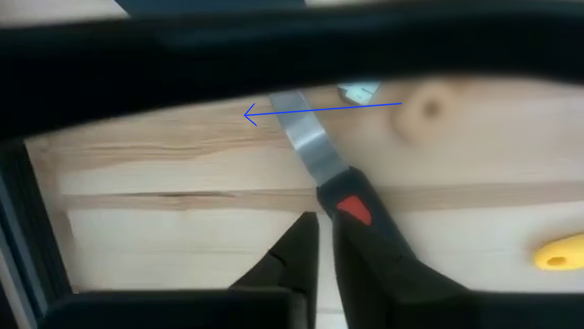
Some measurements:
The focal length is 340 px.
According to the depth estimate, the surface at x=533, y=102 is 16 centimeters from the camera.
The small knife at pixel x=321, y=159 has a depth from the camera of 17 centimeters.
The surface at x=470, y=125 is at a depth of 17 centimeters.
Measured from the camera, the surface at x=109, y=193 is 21 centimeters away.
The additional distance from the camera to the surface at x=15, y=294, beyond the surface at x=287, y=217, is 3 centimeters.
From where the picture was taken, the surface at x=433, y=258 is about 20 centimeters away.
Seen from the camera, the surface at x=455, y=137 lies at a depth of 17 centimeters.
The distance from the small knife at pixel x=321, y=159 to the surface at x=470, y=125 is 8 centimeters.
